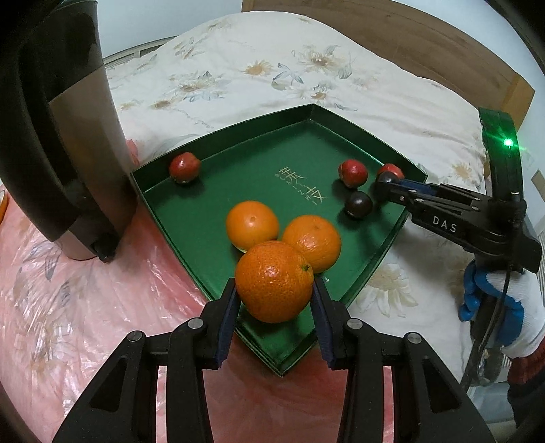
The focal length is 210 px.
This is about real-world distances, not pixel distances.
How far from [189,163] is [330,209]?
0.499ft

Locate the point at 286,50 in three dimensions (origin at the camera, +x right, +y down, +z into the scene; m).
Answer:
(0.037, -0.532, 0.451)

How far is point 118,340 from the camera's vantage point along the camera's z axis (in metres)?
0.11

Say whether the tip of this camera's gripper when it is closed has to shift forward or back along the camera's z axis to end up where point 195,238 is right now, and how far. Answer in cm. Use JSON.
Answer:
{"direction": "forward", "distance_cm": 4.2}

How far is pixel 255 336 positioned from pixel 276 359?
0.02 meters

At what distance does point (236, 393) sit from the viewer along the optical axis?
3.93 inches

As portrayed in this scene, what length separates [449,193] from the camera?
0.523 feet

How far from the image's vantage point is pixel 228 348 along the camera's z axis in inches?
3.01

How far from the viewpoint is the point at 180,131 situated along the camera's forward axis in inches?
10.25

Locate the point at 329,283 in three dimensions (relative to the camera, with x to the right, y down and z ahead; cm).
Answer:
(4.6, 4.3, 16.3)

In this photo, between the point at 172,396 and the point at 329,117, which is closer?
the point at 172,396

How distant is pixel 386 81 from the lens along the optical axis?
422 millimetres

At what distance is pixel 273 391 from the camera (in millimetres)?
104

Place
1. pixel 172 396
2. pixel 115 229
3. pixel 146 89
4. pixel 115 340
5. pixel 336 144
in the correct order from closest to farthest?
pixel 172 396
pixel 115 340
pixel 115 229
pixel 336 144
pixel 146 89

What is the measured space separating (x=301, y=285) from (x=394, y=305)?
0.11 metres

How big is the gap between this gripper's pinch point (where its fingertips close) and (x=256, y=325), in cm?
3.6

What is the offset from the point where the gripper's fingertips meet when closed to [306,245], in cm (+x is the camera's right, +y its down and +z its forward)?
(2.2, -2.4, 1.0)

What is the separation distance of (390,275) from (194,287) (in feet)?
0.55

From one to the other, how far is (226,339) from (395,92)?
0.64 metres

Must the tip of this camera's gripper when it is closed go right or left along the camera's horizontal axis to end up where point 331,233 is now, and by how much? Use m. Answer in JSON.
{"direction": "right", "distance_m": 0.042}

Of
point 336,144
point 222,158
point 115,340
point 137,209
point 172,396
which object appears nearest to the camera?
point 172,396

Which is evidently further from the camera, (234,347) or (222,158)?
(222,158)

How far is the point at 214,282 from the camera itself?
152mm

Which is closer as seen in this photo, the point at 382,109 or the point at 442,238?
the point at 442,238

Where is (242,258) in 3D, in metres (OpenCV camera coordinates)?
(-0.017, 0.015, 0.113)

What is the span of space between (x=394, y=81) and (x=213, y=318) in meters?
0.69

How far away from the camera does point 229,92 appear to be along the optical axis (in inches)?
14.14
